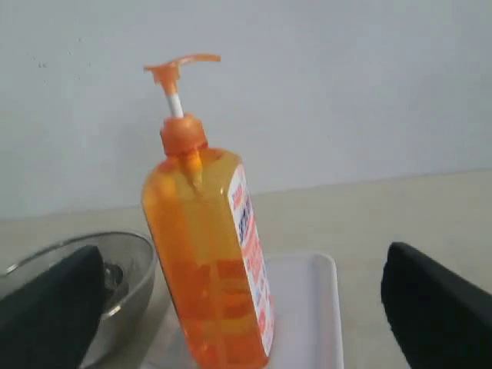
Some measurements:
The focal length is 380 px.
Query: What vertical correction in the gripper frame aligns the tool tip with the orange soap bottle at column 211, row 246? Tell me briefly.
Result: Go 98mm down.
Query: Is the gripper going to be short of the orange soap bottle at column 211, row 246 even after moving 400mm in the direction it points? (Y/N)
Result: N
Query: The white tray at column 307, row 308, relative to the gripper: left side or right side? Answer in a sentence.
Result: Relative to the gripper, the white tray at column 307, row 308 is on the right.
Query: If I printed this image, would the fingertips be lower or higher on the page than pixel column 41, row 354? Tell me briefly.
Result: In the image, the fingertips appear higher than pixel column 41, row 354.
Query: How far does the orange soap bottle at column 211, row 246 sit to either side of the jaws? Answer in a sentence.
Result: Relative to the jaws, the side-to-side position of the orange soap bottle at column 211, row 246 is 25mm to the left.
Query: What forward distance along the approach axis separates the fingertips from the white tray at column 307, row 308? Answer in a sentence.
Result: The white tray at column 307, row 308 lies ahead of the gripper tips, along the gripper axis, by 241mm.
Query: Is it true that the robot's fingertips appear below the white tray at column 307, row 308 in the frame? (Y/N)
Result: N.
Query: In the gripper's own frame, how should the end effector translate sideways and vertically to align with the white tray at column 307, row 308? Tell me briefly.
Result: Move 74mm to the right and 224mm down.
